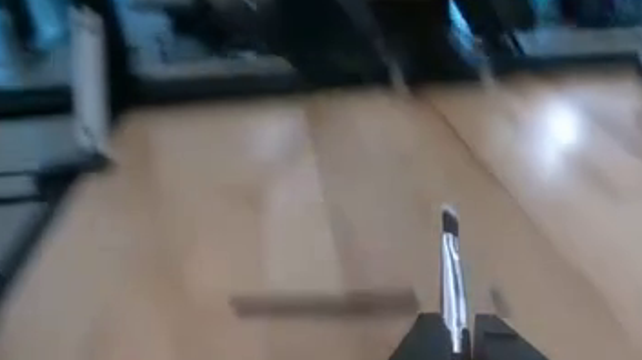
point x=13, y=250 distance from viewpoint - 16.7 inches
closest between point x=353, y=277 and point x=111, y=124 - Point x=353, y=277
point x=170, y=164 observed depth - 21.2 inches
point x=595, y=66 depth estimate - 28.3 inches
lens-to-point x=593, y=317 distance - 11.4 inches
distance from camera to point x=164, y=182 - 19.9 inches
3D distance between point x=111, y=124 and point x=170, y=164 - 6.1 inches
